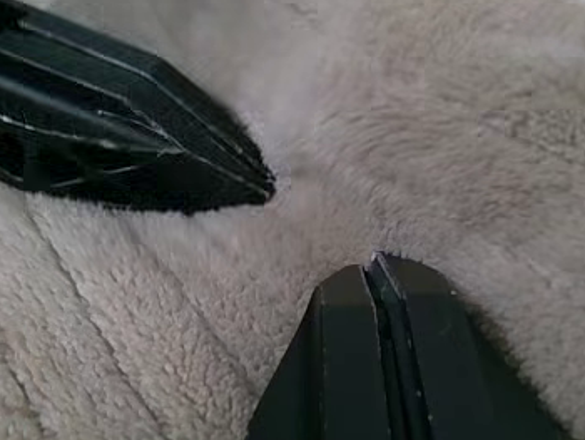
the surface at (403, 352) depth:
70 mm
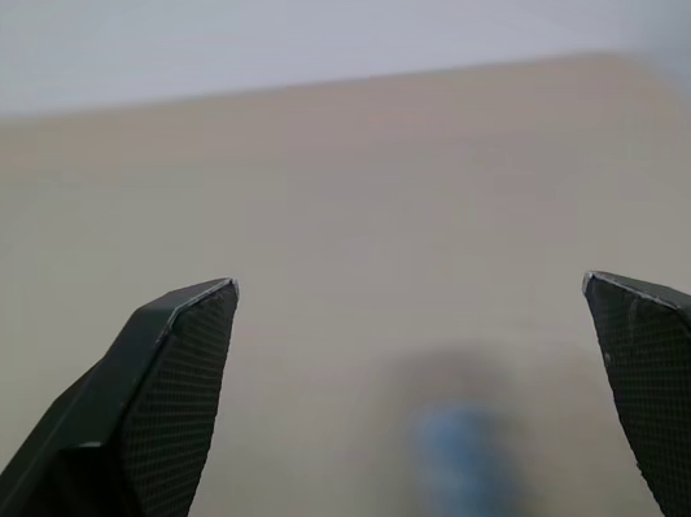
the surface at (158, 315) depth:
75 mm
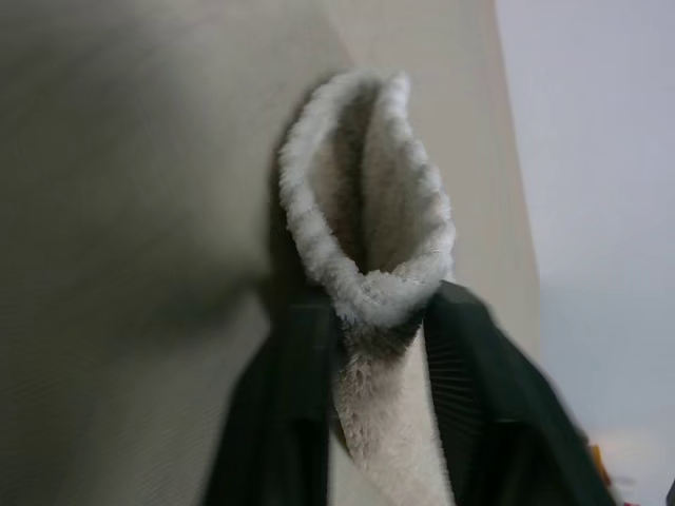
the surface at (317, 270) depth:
90 mm
